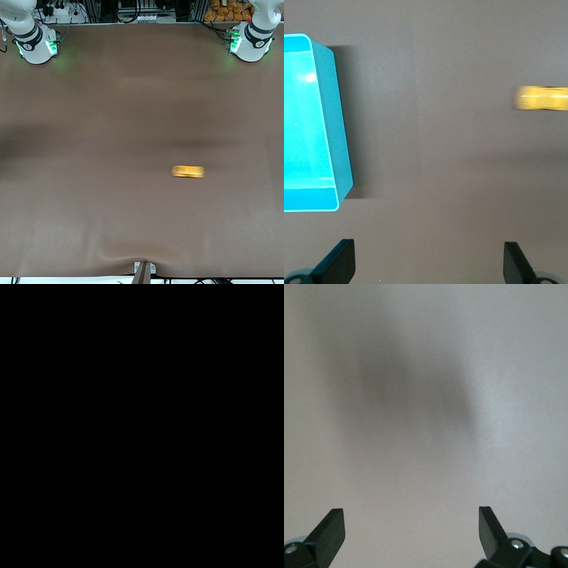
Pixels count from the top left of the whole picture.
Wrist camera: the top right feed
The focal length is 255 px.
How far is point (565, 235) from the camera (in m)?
0.609
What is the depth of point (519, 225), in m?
0.605
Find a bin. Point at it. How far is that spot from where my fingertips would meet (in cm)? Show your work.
Where the fingertips would meet: pixel (429, 255), depth ≈ 16.4 cm
Bin: pixel (326, 131), depth ≈ 46.6 cm
Forward = object depth − fingertip depth = 46.6 − 16.4 = 30.2 cm
Right of the fingertips ≈ -20.9 cm
Down from the fingertips ≈ -11.5 cm
Total distance = √(forward² + right² + down²) = √(30.2² + (-20.9)² + (-11.5)²) = 38.5 cm
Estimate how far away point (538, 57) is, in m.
0.500
